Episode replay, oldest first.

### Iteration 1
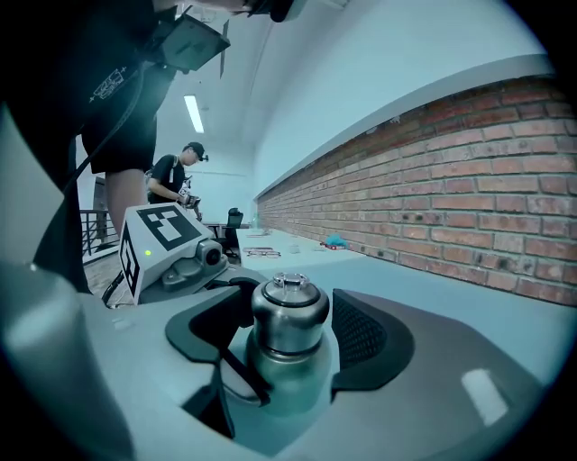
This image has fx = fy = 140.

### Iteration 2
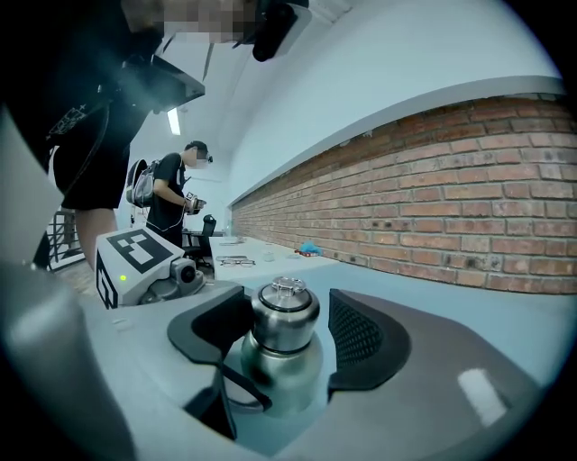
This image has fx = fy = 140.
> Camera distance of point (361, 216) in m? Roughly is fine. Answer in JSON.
{"value_m": 0.6}
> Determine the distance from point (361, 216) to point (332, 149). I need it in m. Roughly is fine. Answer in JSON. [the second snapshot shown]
{"value_m": 0.5}
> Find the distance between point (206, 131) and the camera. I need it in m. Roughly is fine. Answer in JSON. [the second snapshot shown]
{"value_m": 2.4}
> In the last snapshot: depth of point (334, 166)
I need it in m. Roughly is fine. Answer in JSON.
{"value_m": 0.7}
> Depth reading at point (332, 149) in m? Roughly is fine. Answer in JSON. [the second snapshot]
{"value_m": 0.7}
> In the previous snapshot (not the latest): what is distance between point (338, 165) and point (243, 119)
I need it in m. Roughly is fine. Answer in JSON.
{"value_m": 2.9}
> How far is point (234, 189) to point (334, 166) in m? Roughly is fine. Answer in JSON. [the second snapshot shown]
{"value_m": 2.2}
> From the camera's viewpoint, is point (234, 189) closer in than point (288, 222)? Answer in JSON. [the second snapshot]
{"value": false}
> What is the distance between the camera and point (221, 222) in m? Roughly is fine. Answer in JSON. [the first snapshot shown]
{"value_m": 3.4}
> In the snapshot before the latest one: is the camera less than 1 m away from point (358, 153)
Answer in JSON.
{"value": true}
